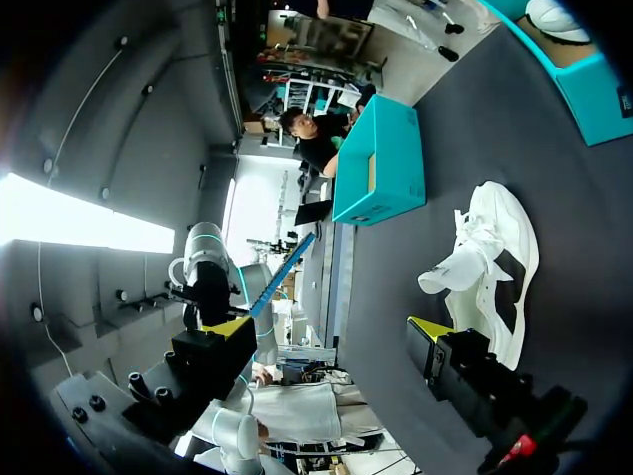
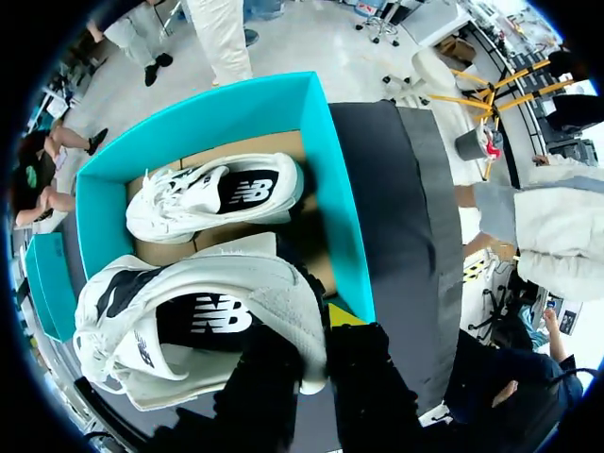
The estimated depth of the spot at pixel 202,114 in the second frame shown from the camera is 0.17 m.
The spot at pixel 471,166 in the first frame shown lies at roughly 0.30 m from the camera.
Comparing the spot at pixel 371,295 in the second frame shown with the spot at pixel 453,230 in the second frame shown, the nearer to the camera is the spot at pixel 371,295 in the second frame shown.
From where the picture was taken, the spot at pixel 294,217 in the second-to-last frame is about 4.27 m away.
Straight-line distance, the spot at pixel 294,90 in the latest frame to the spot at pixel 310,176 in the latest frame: 0.14 m.
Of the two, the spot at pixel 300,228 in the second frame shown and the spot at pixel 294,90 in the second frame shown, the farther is the spot at pixel 300,228 in the second frame shown.
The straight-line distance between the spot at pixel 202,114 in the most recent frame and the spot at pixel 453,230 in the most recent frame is 0.50 m.
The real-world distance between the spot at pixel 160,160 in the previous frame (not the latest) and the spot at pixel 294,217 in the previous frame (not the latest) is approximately 2.88 m.
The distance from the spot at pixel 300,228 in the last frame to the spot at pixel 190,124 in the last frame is 0.22 m.
